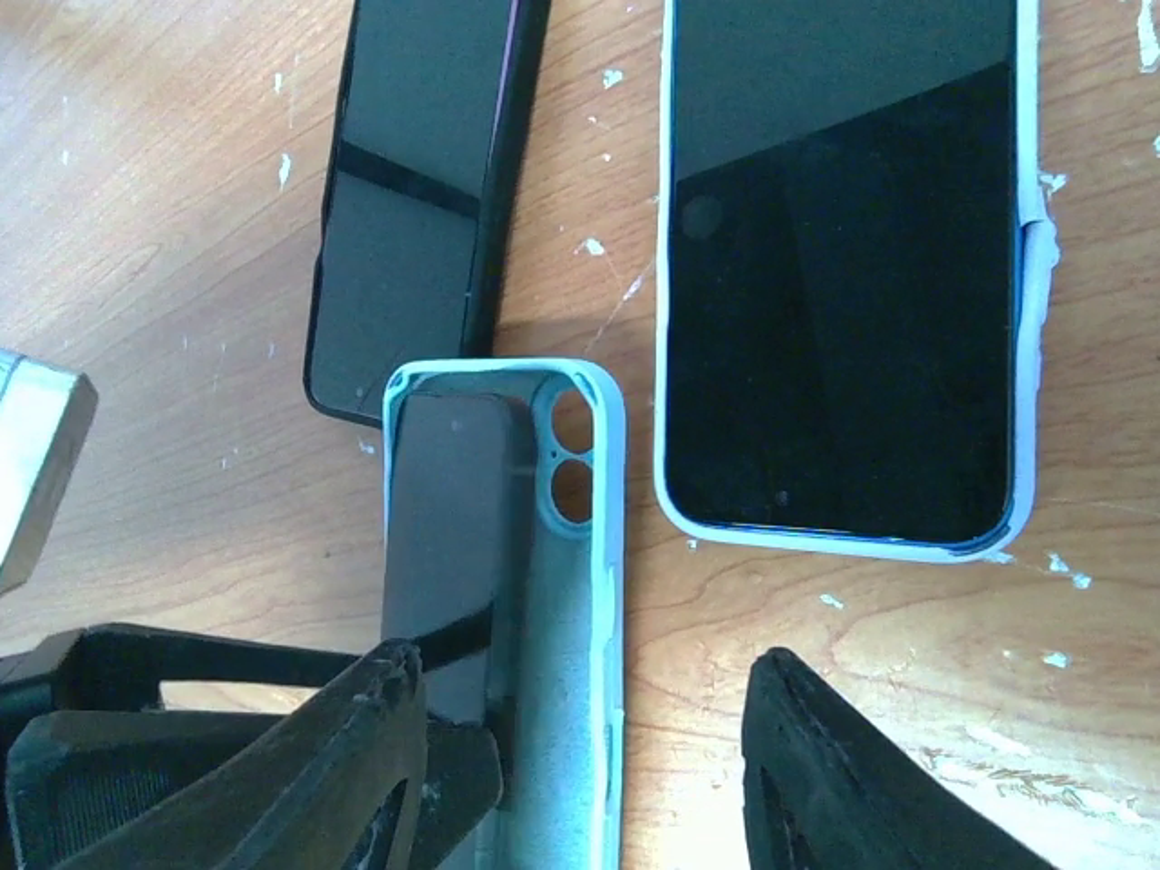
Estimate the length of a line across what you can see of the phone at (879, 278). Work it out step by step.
True size ~ 7.7 cm
Edge pixels: (658, 275), (1047, 282)
Apparent size = sqrt((1047 - 658)**2 + (282 - 275)**2) = 389 px
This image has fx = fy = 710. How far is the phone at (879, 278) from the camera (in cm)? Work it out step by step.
Depth = focal length * true size / apparent size = 710 * 7.7 / 389 = 14.1 cm
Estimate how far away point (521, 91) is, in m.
0.201
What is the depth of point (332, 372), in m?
0.234
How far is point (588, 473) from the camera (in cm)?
18.7
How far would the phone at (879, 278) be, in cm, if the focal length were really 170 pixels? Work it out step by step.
Depth = focal length * true size / apparent size = 170 * 7.7 / 389 = 3.4 cm
